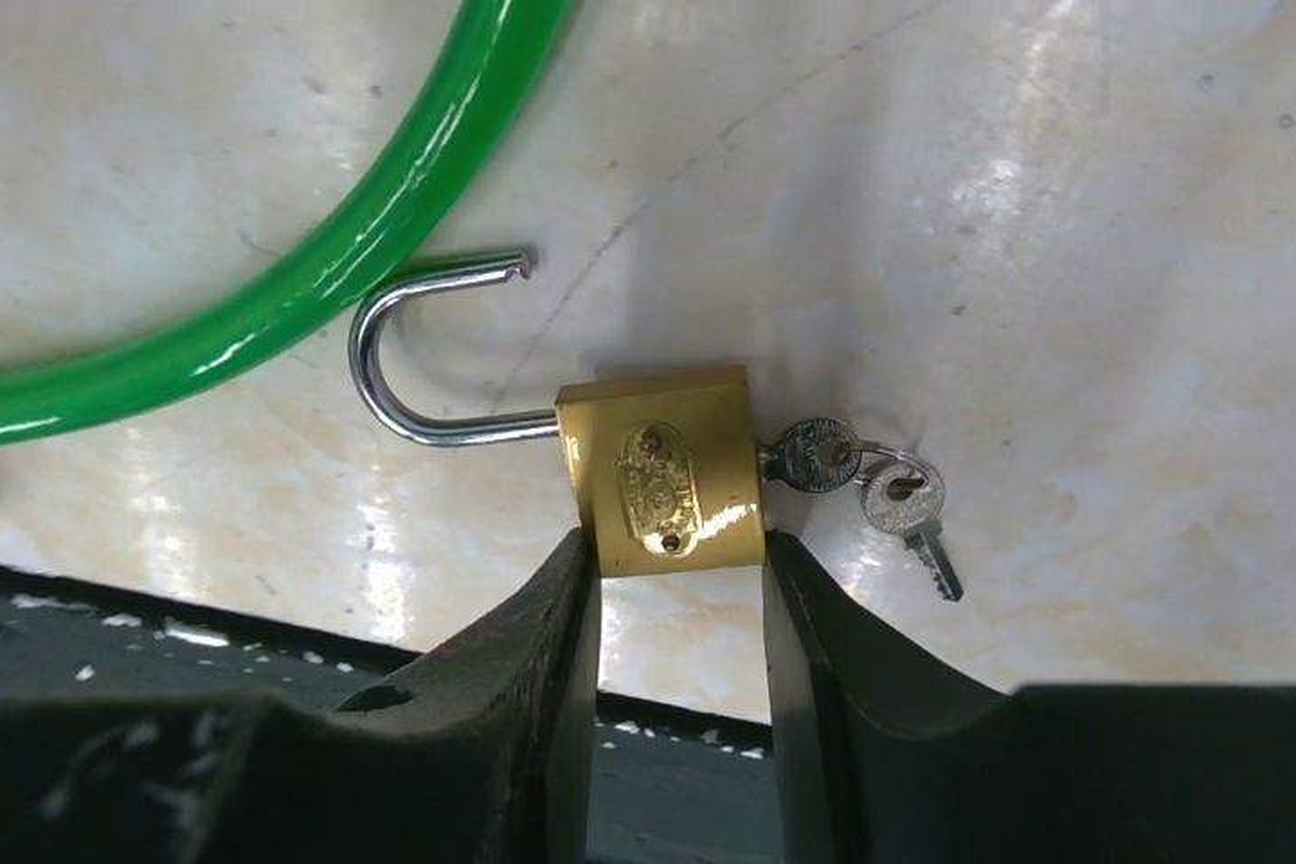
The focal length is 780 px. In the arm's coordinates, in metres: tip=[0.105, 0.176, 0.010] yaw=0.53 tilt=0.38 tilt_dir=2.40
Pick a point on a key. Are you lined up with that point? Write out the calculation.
Key: pixel (807, 463)
Where the gripper would land: (694, 544)
Error right in the image ≈ 0.019 m
Error up in the image ≈ 0.021 m
Image right, in the arm's axes = (cos(yaw), sin(yaw)) = (cos(0.53), sin(0.53)) = (0.863, 0.506)
Image up, in the arm's axes = (-sin(yaw), cos(yaw)) = (-0.506, 0.863)
Move = error right × image right + error up × image up = 0.019 × (0.863, 0.506) + 0.021 × (-0.506, 0.863) = (0.006, 0.028) m
New position = tip + move = (0.105, 0.176) + (0.006, 0.028) = (0.111, 0.204) m
Length of the move = √(0.006² + 0.028²) = 0.029 m
Lined up (within 0.02 m)? 0.029 ≥ 0.02, so no
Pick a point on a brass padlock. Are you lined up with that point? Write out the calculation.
Brass padlock: pixel (659, 432)
Where the gripper would land: (694, 544)
Error right in the image ≈ -0.004 m
Error up in the image ≈ 0.030 m
Image right, in the arm's axes = (cos(yaw), sin(yaw)) = (cos(0.53), sin(0.53)) = (0.863, 0.506)
Image up, in the arm's axes = (-sin(yaw), cos(yaw)) = (-0.506, 0.863)
Move = error right × image right + error up × image up = -0.004 × (0.863, 0.506) + 0.030 × (-0.506, 0.863) = (-0.019, 0.024) m
New position = tip + move = (0.105, 0.176) + (-0.019, 0.024) = (0.086, 0.200) m
Length of the move = √((-0.019)² + 0.024²) = 0.031 m
Lined up (within 0.02 m)? 0.031 ≥ 0.02, so no
